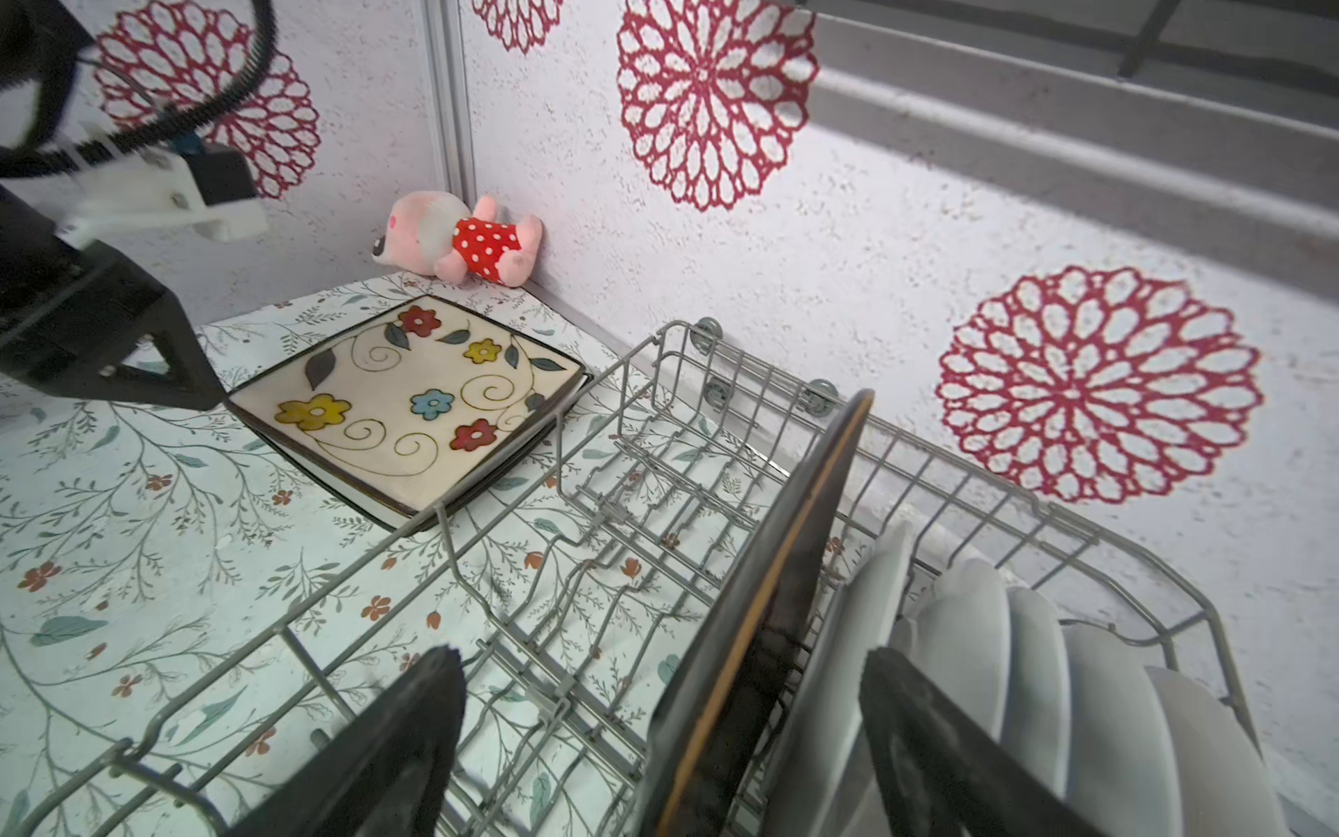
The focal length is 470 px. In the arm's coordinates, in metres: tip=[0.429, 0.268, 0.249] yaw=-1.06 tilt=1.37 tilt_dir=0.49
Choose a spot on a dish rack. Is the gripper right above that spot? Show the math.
Dish rack: at (708, 420)
Going straight down, the gripper lands at: (642, 735)
Offset right in the image ≈ 0.080 m
Offset up in the image ≈ 0.339 m
Image right, in the arm's axes = (cos(yaw), sin(yaw)) = (cos(-1.06), sin(-1.06)) = (0.489, -0.872)
Image up, in the arm's axes = (-sin(yaw), cos(yaw)) = (0.872, 0.489)
Move = offset right × image right + offset up × image up = 0.080 × (0.489, -0.872) + 0.339 × (0.872, 0.489) = (0.335, 0.096) m
Target = tip + move = (0.429, 0.268) + (0.335, 0.096) = (0.764, 0.364) m
Length of the move = √(0.335² + 0.096²) = 0.348 m
Lined up (within 0.02 m)? 0.348 ≥ 0.02, so no
